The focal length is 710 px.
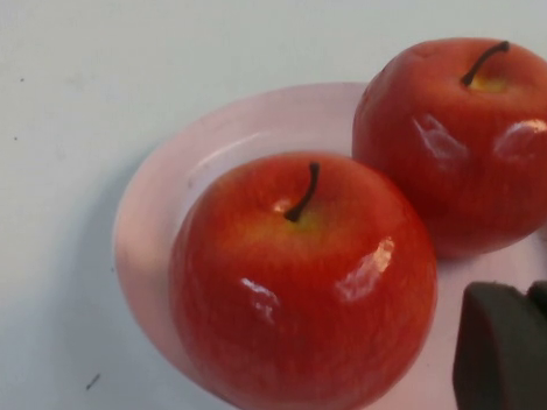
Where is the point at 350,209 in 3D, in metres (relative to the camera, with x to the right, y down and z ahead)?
(0.022, 0.001, 0.201)

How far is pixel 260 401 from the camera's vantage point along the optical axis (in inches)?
7.96

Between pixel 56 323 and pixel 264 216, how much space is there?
10.4cm

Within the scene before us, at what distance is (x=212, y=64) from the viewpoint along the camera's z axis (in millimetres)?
382

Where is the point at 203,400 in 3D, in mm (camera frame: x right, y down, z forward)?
(-23, 65, 236)

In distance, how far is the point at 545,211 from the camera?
0.245 meters

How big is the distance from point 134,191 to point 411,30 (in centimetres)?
20.8

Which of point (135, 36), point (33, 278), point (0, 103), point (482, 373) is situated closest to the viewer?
point (482, 373)

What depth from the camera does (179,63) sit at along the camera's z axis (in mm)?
383

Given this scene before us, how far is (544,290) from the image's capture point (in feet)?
0.358

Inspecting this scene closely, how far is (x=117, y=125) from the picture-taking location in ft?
1.124

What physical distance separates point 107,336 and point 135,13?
23.4 cm

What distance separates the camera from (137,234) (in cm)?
27.2

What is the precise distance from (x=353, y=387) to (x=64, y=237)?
146 mm

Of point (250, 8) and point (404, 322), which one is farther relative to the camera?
point (250, 8)

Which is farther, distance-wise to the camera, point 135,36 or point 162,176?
point 135,36

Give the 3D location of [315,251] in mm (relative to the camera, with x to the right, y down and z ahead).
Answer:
(11, 12, 191)

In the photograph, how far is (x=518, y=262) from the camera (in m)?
0.279

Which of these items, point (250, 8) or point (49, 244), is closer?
point (49, 244)

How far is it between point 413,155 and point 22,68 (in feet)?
0.772

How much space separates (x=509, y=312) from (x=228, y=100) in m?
0.274

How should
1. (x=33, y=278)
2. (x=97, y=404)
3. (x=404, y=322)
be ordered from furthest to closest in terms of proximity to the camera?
(x=33, y=278) > (x=97, y=404) > (x=404, y=322)

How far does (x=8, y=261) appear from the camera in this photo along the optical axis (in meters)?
0.279
